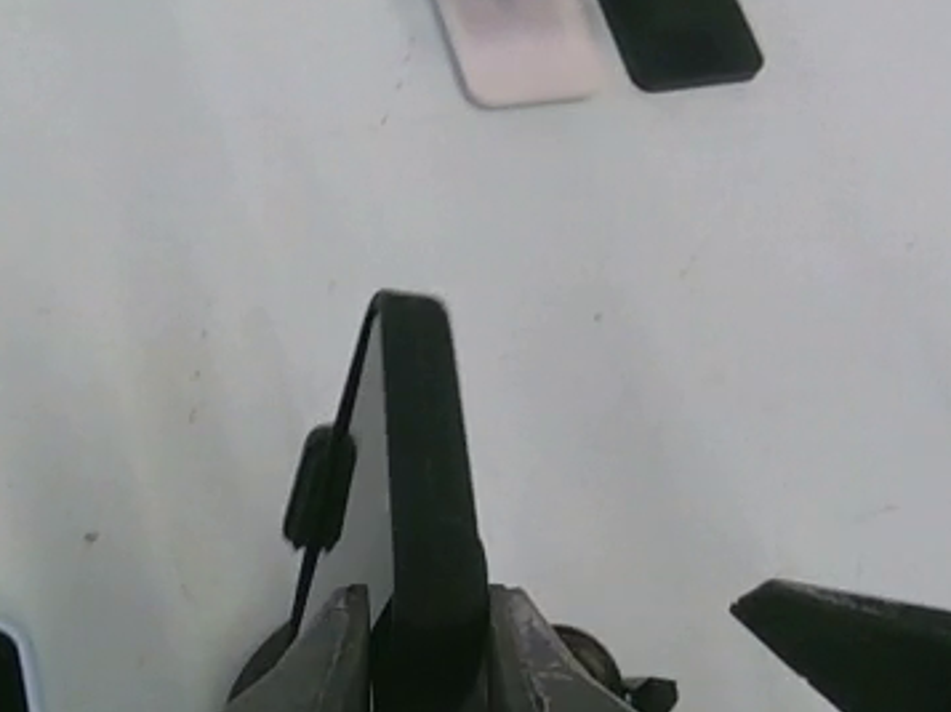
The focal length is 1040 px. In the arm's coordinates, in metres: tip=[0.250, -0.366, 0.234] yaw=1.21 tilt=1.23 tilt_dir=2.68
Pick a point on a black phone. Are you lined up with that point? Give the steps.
Black phone: pixel (422, 486)
Where the gripper would land if it went straight down: (430, 588)
Offset right in the picture ~ -0.004 m
Offset up in the picture ~ 0.013 m
Picture right, in the arm's axes = (cos(yaw), sin(yaw)) = (cos(1.21), sin(1.21)) = (0.353, 0.936)
Picture up, in the arm's axes = (-sin(yaw), cos(yaw)) = (-0.936, 0.353)
Move = offset right * picture right + offset up * picture up = -0.004 * (0.353, 0.936) + 0.013 * (-0.936, 0.353) = (-0.014, 0.001) m
New position = tip + move = (0.250, -0.366) + (-0.014, 0.001) = (0.236, -0.365) m
Length of the move = sqrt((-0.014)**2 + 0.001**2) = 0.014 m
Lined up (within 0.02 m)? 0.014 < 0.02, so yes
